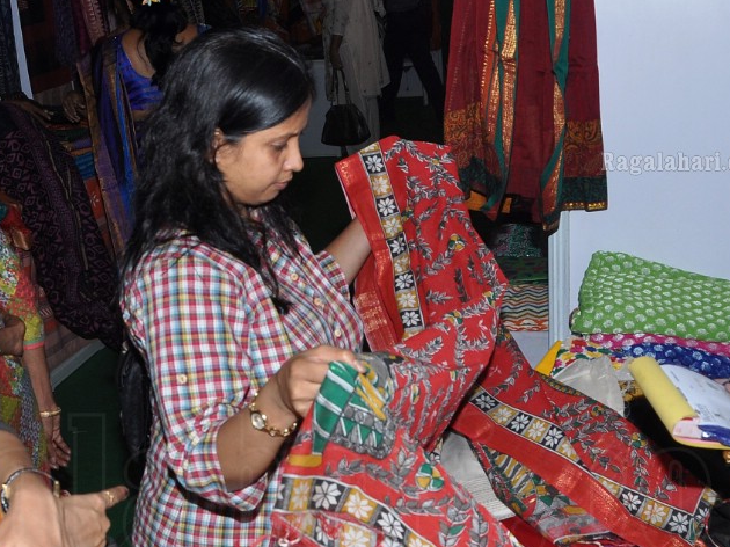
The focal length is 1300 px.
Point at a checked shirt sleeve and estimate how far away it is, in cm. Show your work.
Pixel: (195, 362)
Edges: (184, 253), (214, 503)
Apparent size = √((214 - 184)² + (503 - 253)²) = 252 px
True size ≈ 33.8 cm
Depth = focal length × true size / apparent size = 1300 × 33.8 / 252 = 174.4 cm
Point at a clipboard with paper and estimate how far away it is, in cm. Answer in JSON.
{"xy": [712, 409], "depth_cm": 162.4}
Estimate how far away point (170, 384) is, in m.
1.720
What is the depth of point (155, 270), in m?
1.792
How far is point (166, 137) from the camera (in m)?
1.908
